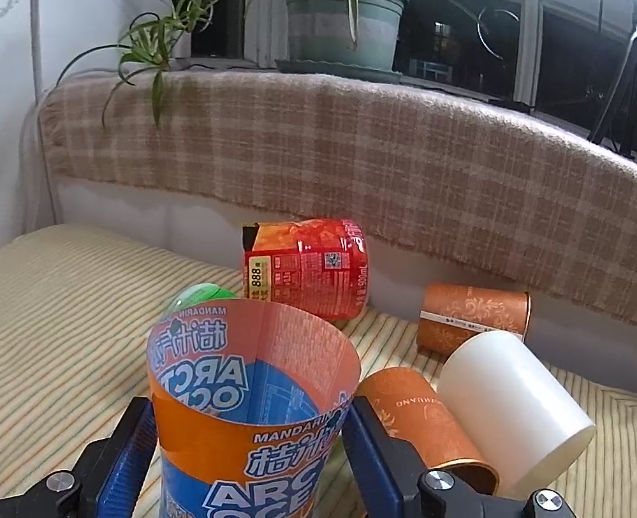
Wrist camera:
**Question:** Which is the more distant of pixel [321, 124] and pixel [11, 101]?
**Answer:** Pixel [11, 101]

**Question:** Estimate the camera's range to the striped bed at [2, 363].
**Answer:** 22.4 centimetres

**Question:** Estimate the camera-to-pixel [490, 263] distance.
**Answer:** 31.2 centimetres

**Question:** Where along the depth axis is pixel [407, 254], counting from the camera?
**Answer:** 33.8 centimetres

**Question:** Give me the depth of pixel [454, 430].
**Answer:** 16.1 centimetres

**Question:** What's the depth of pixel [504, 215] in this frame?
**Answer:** 29.1 centimetres

